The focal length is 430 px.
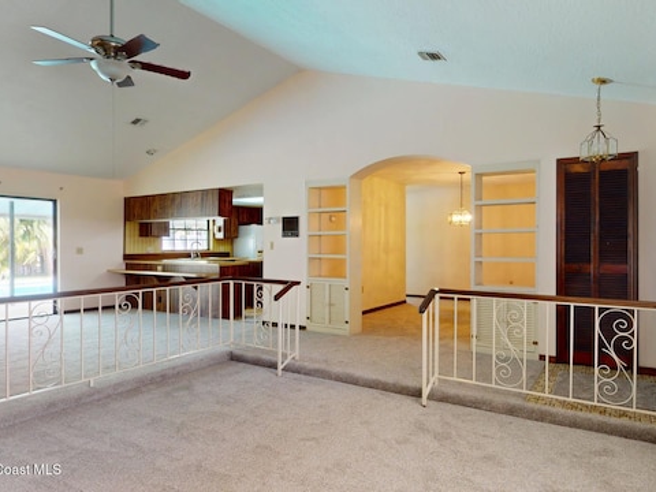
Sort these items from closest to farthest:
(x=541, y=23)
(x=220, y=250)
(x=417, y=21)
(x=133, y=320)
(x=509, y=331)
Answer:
1. (x=541, y=23)
2. (x=417, y=21)
3. (x=509, y=331)
4. (x=133, y=320)
5. (x=220, y=250)

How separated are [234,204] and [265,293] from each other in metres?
2.73

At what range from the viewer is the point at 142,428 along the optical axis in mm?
3342

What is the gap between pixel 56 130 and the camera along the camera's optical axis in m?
6.65

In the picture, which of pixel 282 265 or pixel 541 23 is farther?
pixel 282 265

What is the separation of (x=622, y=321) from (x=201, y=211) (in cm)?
643

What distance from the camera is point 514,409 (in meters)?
3.48

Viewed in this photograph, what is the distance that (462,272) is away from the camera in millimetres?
9315

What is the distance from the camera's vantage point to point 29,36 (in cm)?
468

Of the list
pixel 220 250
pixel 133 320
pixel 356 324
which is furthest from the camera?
pixel 220 250

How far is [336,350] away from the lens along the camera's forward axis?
16.9 feet

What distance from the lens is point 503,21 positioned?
9.28 ft

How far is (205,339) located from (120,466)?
9.93ft

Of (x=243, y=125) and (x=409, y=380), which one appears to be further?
(x=243, y=125)

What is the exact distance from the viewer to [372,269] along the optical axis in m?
7.79

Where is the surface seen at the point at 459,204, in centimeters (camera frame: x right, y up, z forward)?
(285, 89, 925)

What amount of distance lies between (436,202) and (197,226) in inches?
210

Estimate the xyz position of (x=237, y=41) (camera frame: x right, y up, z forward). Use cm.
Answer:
(-113, 255, 546)

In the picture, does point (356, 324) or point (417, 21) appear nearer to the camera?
point (417, 21)

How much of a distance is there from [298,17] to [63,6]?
234 centimetres

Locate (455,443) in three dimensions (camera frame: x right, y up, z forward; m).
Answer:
(0.90, -1.39, 3.02)

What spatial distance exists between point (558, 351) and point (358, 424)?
2535 millimetres

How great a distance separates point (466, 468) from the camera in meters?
2.70
